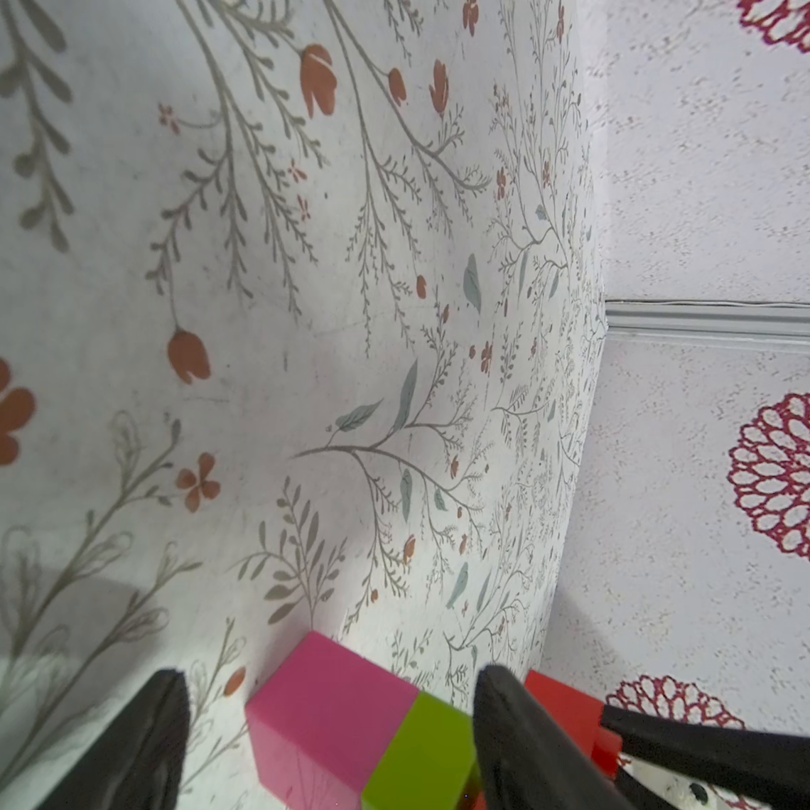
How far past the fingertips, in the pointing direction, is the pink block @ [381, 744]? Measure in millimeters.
7 mm
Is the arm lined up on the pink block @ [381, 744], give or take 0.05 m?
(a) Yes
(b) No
a
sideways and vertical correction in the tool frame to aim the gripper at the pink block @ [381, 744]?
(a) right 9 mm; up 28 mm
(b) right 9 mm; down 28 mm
b
